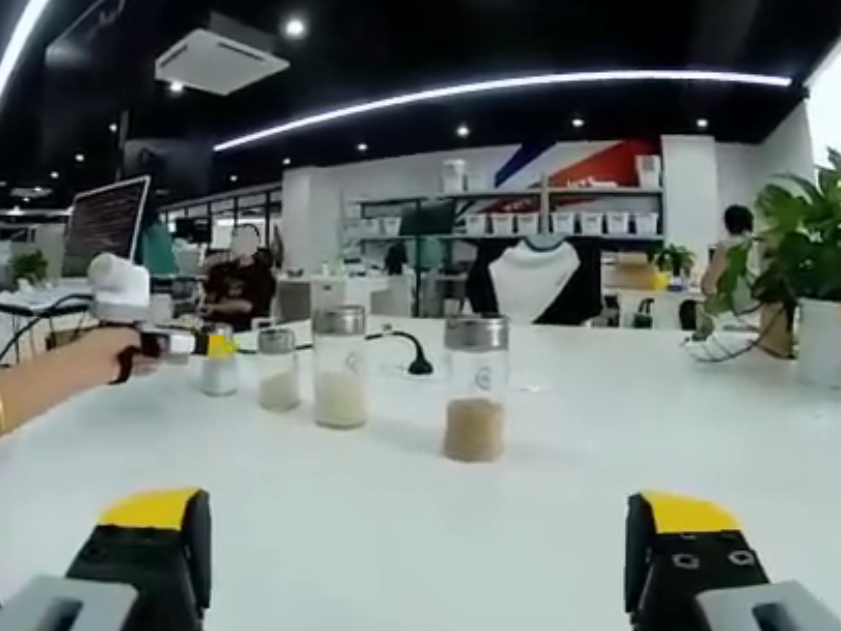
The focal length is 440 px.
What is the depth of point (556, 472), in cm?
32.6
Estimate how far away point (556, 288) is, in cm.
121.1
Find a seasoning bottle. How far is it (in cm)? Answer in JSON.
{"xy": [336, 327], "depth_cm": 42.0}
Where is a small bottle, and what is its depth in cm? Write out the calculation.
Pixel: (475, 338)
Endpoints: (451, 389), (507, 390)
Span in the image = sqrt((507 - 451)^2 + (390 - 389)^2) = 56 px
Physical span: about 4.7 cm
Distance = focal length * physical span / span in the image = 440 * 4.7 / 56 = 36.9 cm
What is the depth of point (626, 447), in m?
0.358
